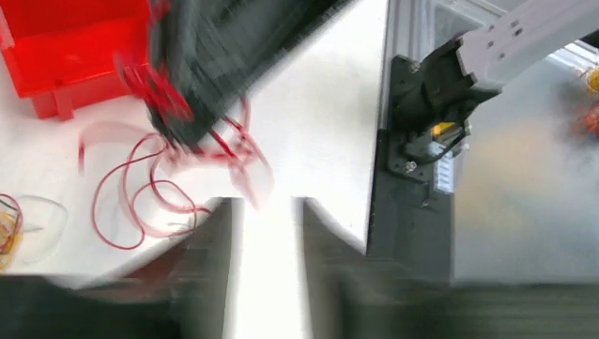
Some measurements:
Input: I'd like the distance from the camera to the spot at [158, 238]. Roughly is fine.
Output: 42 cm.
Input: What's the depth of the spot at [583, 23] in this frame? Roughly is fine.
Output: 39 cm.
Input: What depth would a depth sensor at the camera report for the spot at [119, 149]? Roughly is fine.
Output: 43 cm.
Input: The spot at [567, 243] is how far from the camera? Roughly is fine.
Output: 68 cm.
